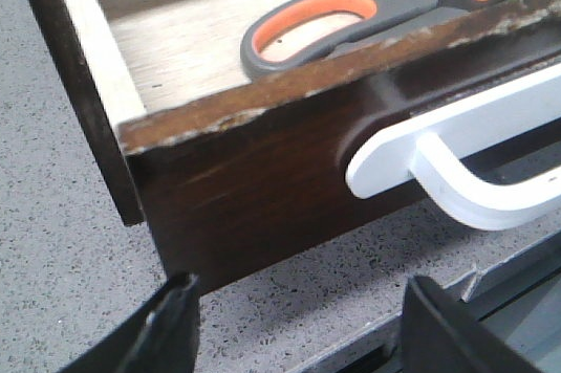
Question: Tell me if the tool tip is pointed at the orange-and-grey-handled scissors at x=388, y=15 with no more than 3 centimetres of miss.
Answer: nope

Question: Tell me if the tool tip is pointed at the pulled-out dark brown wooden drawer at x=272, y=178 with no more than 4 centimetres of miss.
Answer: yep

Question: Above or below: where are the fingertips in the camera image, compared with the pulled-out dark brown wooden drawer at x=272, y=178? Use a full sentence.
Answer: The fingertips appear below the pulled-out dark brown wooden drawer at x=272, y=178 in the camera image.

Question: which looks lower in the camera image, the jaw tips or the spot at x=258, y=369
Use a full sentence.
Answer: The spot at x=258, y=369 is lower in the camera image.

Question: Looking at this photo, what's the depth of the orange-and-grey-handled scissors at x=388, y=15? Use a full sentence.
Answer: The distance from the camera to the orange-and-grey-handled scissors at x=388, y=15 is 26.4 centimetres.

